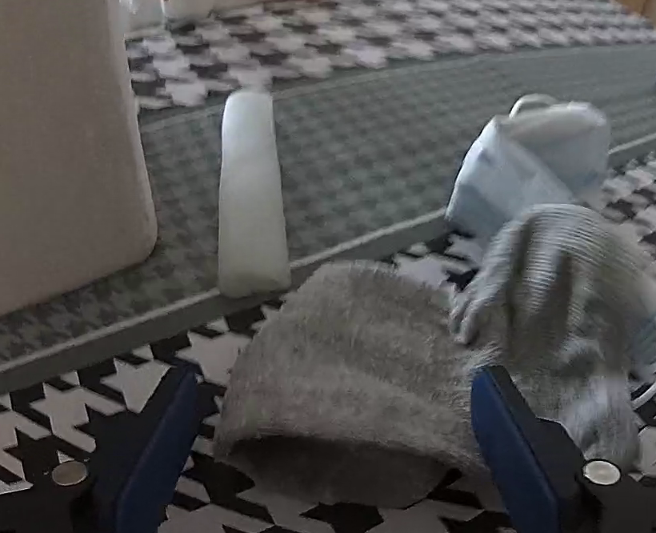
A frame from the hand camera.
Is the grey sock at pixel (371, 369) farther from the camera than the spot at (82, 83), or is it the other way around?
grey sock at pixel (371, 369)

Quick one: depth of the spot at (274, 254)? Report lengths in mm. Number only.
157

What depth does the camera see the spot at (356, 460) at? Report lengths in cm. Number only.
11.1

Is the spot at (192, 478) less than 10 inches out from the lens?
Yes

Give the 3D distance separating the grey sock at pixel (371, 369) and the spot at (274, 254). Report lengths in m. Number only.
0.051

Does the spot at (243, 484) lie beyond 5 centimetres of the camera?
Yes

